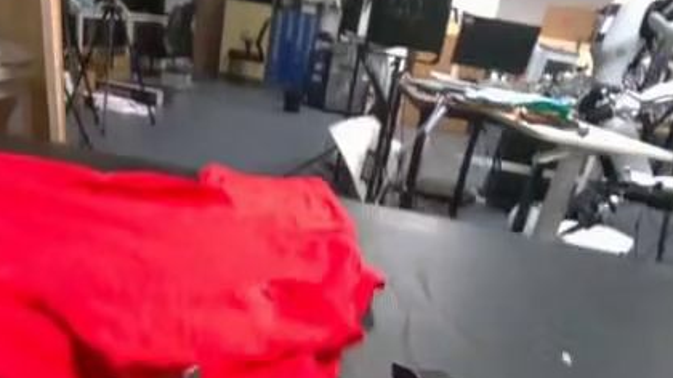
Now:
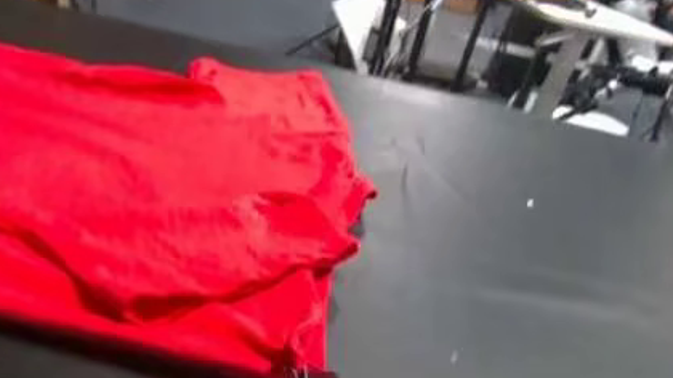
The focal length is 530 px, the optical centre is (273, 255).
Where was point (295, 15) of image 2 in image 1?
[295, 139]
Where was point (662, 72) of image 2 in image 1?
[668, 187]
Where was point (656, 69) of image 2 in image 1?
[660, 184]
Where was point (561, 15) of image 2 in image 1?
[555, 134]
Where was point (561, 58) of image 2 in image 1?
[561, 174]
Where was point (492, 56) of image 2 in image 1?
[488, 173]
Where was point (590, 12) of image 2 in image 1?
[583, 131]
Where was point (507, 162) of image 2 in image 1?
[527, 301]
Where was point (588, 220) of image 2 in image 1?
[643, 377]
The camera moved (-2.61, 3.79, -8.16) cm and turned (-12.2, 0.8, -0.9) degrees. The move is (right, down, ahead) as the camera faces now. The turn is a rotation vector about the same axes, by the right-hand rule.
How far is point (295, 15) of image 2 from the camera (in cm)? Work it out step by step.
In image 1: (295, 139)
Lens distortion: small
Corrected for the turn = (295, 139) rotated by (12.2, -0.8, 0.9) degrees = (292, 13)
Disparity in x = 292 - 295 = -3 px, too small to triangulate
Depth ~ 433.3 cm
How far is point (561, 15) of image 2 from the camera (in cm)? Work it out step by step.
In image 1: (555, 134)
Lens distortion: small
Corrected for the turn = (555, 134) rotated by (12.2, -0.8, 0.9) degrees = (569, 14)
Disparity in x = 569 - 561 = 8 px, too small to triangulate
Depth ~ 133.0 cm
